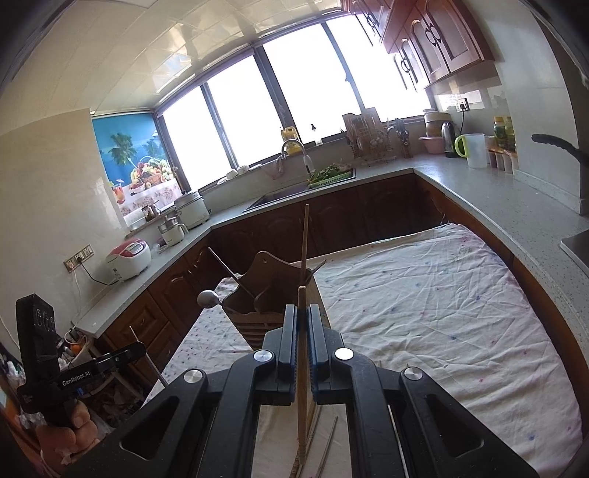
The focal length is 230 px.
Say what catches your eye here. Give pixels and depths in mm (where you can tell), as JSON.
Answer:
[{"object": "wooden chopstick", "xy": [301, 397]}, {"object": "grey counter", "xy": [478, 191], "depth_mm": 555}, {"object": "holder", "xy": [272, 294], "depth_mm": 351}]

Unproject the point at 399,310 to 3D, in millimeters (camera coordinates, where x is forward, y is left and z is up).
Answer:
(379, -184, -106)

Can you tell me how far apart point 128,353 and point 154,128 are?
2644mm

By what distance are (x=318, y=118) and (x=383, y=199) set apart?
102.6 cm

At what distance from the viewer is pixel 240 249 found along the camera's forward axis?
1612 millimetres

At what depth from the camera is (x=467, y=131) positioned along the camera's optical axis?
40.37 inches

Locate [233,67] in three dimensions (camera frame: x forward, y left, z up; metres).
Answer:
(1.579, 0.634, 1.782)

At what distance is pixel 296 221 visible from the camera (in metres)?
1.419

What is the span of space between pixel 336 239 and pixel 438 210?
2.256 ft

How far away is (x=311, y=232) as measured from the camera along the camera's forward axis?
1435 millimetres

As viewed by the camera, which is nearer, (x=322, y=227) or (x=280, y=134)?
(x=322, y=227)

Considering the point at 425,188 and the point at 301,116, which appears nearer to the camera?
the point at 425,188

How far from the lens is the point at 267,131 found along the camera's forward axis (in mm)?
1868

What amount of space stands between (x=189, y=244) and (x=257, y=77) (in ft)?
5.307

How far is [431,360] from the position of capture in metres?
0.264

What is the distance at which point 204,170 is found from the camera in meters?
2.163

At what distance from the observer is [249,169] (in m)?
1.911

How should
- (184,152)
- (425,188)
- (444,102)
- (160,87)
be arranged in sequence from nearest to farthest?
1. (425,188)
2. (444,102)
3. (160,87)
4. (184,152)
